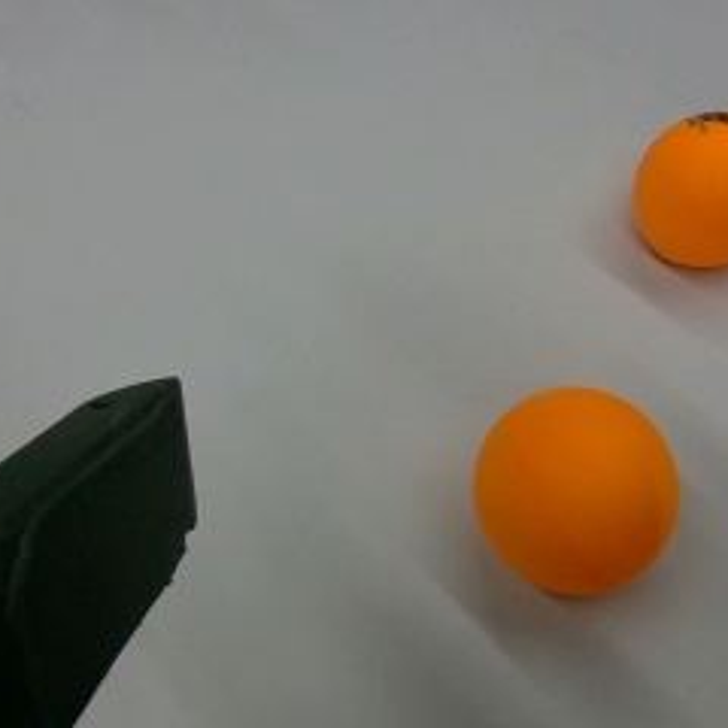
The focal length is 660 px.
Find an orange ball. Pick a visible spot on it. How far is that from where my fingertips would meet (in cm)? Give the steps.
Where the fingertips would meet: at (500, 401), depth ≈ 11.2 cm
Orange ball: at (574, 471), depth ≈ 11.6 cm
Ahead = object depth - fingertip depth = 11.6 - 11.2 = 0.4 cm
Right of the fingertips ≈ 1.4 cm
Down from the fingertips ≈ 1.3 cm
Distance = sqrt(ahead^2 + right^2 + down^2) = sqrt(0.4^2 + 1.4^2 + 1.3^2) = 2.0 cm
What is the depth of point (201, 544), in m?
0.142
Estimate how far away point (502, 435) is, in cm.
12.7
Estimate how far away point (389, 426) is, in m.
0.158
